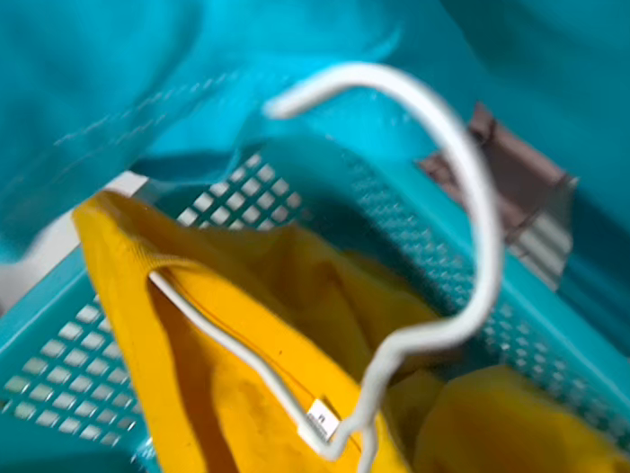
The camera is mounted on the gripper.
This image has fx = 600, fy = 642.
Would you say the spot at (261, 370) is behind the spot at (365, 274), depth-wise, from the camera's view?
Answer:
no
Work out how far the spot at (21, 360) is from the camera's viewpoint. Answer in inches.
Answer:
13.6 inches
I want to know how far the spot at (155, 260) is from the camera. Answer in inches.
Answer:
9.9 inches
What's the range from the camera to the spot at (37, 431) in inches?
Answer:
14.8 inches
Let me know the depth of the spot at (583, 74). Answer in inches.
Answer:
7.6 inches
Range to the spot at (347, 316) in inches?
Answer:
12.7 inches
